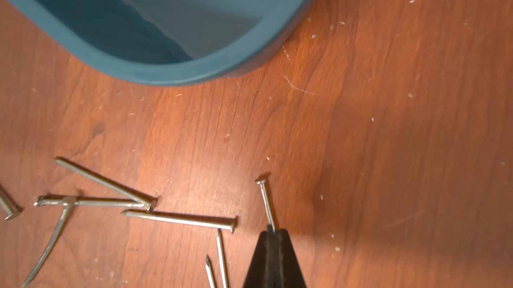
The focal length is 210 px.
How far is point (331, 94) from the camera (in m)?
0.12
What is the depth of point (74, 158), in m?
0.14
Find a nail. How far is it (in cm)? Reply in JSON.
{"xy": [217, 222], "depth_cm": 12.9}
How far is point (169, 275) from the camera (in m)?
0.14
